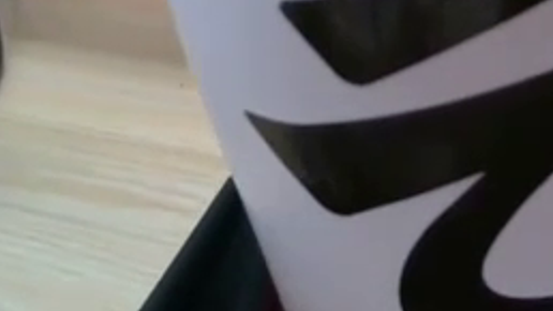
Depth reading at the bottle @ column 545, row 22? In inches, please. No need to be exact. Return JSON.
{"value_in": 2}
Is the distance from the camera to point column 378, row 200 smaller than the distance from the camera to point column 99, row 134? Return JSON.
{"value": true}
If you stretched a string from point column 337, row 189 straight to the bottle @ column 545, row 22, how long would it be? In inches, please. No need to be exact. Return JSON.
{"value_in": 1}
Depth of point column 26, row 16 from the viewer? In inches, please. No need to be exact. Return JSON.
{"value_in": 23}
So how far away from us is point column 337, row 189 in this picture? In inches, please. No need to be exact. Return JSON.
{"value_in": 3}
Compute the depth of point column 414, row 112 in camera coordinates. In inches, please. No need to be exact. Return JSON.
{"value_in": 2}
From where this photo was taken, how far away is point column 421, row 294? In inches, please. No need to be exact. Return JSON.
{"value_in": 3}
